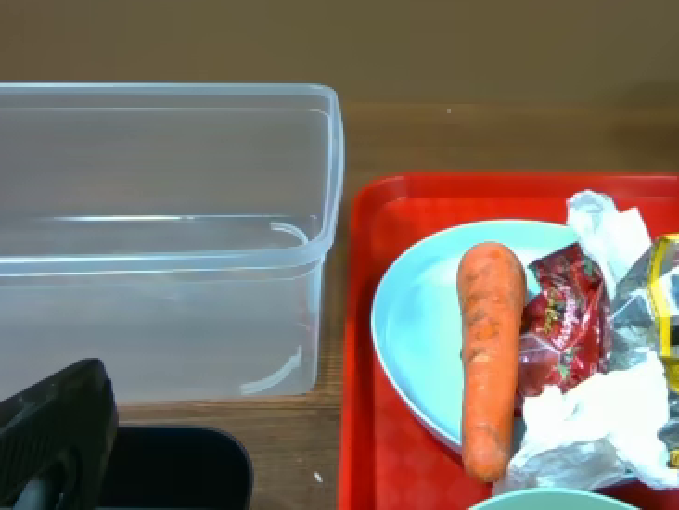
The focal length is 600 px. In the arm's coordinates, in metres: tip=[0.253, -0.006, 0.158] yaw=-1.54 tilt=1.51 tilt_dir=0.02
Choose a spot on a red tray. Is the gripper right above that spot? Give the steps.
Red tray: at (399, 470)
Where the gripper would land: below the image
Error right in the image ≈ 0.005 m
Error up in the image ≈ 0.102 m
Image right, in the arm's axes = (cos(yaw), sin(yaw)) = (cos(-1.54), sin(-1.54)) = (0.031, -1.000)
Image up, in the arm's axes = (-sin(yaw), cos(yaw)) = (1.000, 0.031)
Move = error right × image right + error up × image up = 0.005 × (0.031, -1.000) + 0.102 × (1.000, 0.031) = (0.102, -0.002) m
Target = tip + move = (0.253, -0.006) + (0.102, -0.002) = (0.355, -0.008) m
Length of the move = √(0.102² + (-0.002)²) = 0.102 m
Lined up (within 0.02 m)? 0.102 ≥ 0.02, so no
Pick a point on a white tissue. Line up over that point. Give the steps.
White tissue: at (592, 446)
Where the gripper would land: below the image
Error right in the image ≈ 0.079 m
Error up in the image ≈ 0.085 m
Image right, in the arm's axes = (cos(yaw), sin(yaw)) = (cos(-1.54), sin(-1.54)) = (0.031, -1.000)
Image up, in the arm's axes = (-sin(yaw), cos(yaw)) = (1.000, 0.031)
Move = error right × image right + error up × image up = 0.079 × (0.031, -1.000) + 0.085 × (1.000, 0.031) = (0.087, -0.076) m
Target = tip + move = (0.253, -0.006) + (0.087, -0.076) = (0.340, -0.082) m
Length of the move = √(0.087² + (-0.076)²) = 0.116 m
Already lined up (within 0.02 m)? 0.116 ≥ 0.02, so no
